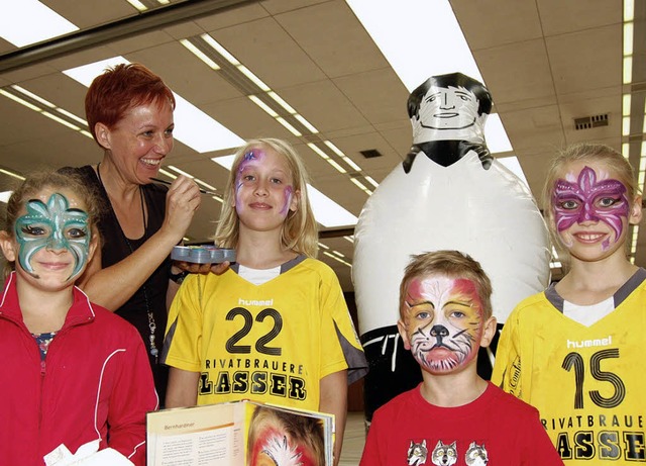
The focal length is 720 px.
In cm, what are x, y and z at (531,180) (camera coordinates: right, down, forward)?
(254, -64, 880)

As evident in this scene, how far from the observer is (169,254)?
2242mm

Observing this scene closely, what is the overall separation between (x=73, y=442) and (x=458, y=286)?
101 cm

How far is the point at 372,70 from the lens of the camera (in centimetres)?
580

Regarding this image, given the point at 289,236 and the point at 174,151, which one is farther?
the point at 174,151

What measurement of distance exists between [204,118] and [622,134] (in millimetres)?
4242

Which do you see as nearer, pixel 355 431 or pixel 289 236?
pixel 289 236

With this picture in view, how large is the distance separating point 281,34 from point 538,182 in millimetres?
4697

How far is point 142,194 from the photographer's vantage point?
99.9 inches

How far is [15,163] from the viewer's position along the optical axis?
7.95 meters

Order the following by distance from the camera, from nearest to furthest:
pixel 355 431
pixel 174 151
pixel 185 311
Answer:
pixel 185 311
pixel 174 151
pixel 355 431

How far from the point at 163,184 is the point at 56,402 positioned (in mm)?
1104

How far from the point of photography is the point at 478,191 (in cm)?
237

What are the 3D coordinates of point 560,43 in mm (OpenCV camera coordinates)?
(1789, -1420, 5422)

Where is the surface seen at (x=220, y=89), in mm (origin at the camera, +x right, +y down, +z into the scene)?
(-874, -1223, 6148)

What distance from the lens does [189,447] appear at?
1539mm

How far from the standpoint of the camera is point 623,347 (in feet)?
5.93

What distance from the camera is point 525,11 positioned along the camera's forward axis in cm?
498

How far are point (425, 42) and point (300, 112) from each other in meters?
1.69

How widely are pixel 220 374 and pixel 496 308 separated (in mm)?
887

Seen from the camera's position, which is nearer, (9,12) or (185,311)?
(185,311)

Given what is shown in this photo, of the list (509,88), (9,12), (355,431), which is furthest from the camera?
(355,431)

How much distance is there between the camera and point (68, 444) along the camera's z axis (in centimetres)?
172
